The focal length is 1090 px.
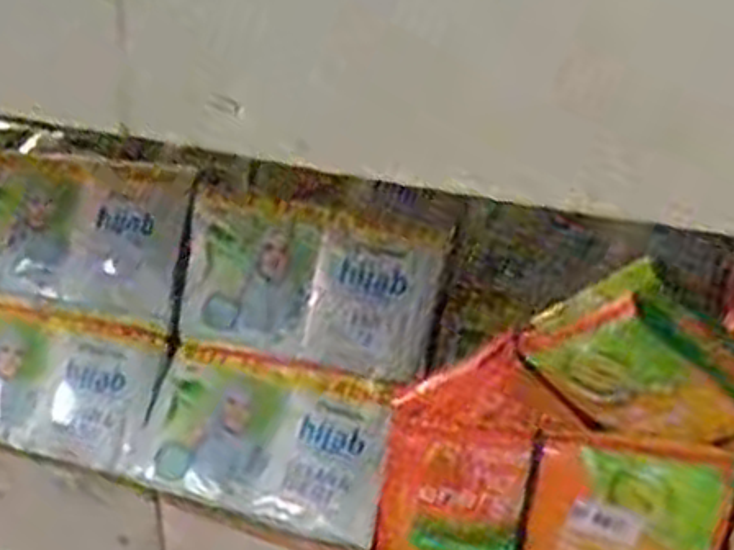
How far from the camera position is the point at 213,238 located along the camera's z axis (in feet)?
1.295

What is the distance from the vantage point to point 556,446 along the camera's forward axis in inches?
13.58

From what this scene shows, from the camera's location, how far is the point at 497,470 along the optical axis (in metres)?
0.346

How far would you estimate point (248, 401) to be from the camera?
1.276 feet

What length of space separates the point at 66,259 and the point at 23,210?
26 mm

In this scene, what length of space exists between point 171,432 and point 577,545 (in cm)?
14.0

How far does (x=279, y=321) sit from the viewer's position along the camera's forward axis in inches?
15.51

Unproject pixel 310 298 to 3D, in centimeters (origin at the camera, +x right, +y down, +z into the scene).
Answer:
(-2.1, 0.9, 39.4)

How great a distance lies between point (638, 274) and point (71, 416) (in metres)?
0.198

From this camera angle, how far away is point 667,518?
344 millimetres

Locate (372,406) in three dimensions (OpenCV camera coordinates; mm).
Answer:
(1, 46, 386)

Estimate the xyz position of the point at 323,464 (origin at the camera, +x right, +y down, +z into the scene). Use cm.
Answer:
(-1.5, 6.5, 37.8)

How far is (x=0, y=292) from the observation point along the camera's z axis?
402 mm

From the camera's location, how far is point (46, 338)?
39.6 centimetres

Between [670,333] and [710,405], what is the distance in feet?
0.078

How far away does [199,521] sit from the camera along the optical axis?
14.66 inches

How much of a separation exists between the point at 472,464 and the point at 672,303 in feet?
0.240
